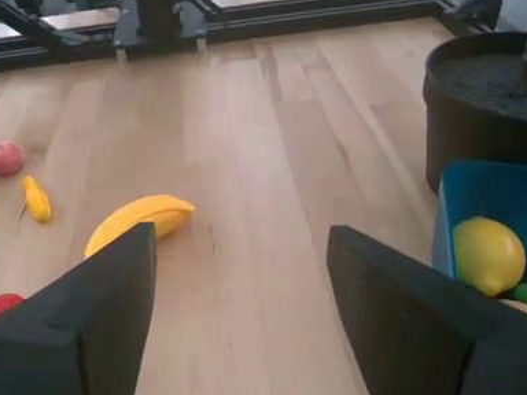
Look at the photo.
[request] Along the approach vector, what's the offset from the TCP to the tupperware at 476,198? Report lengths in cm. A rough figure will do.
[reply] 17 cm
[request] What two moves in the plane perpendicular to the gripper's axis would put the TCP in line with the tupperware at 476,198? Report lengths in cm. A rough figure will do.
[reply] Right 17 cm / down 6 cm
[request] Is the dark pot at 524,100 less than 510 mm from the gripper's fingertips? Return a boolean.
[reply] True
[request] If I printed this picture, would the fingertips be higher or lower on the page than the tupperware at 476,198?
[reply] Lower
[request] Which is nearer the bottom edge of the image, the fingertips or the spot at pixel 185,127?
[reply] The fingertips
